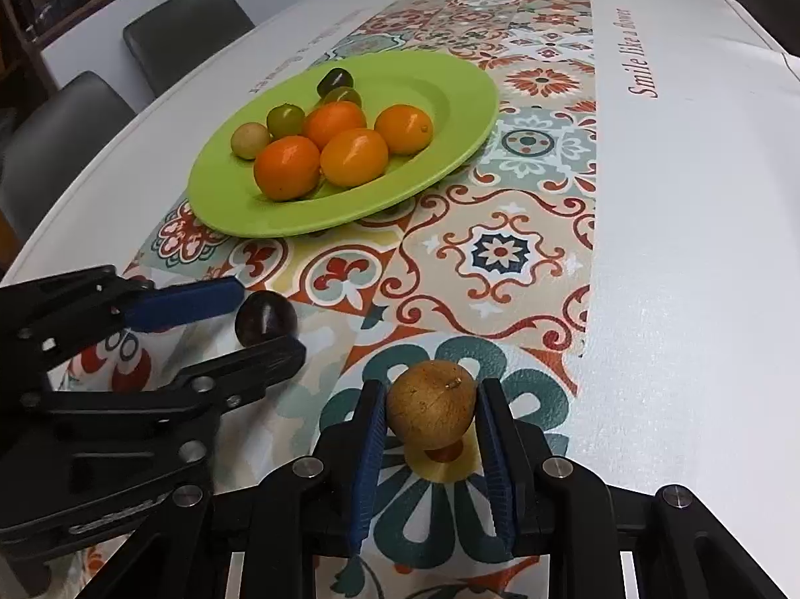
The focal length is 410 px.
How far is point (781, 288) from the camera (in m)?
0.15
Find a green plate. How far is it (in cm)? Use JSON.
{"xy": [452, 89], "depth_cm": 26.4}
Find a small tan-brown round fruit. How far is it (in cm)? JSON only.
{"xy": [430, 402], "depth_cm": 10.8}
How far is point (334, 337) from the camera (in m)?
0.17
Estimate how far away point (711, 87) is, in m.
0.27
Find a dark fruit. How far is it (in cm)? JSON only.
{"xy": [265, 316], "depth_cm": 16.1}
